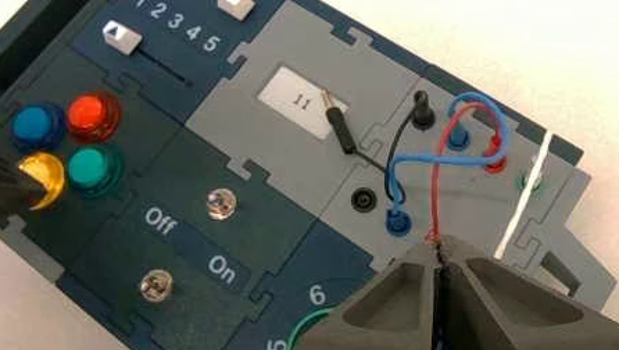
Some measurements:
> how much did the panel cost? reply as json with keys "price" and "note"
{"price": null, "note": "can't tell the price from a photo"}
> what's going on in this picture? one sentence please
a gripper is over a dark blue and grey panel with coloured buttons, switches, a slider and some wires plugged into sockets.
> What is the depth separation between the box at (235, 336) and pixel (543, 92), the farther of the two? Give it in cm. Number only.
8.4
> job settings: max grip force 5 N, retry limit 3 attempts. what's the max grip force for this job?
5 N
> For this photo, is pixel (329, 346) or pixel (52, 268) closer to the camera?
pixel (329, 346)
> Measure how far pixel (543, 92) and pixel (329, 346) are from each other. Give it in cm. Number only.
36.4
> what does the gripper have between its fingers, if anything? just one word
wire
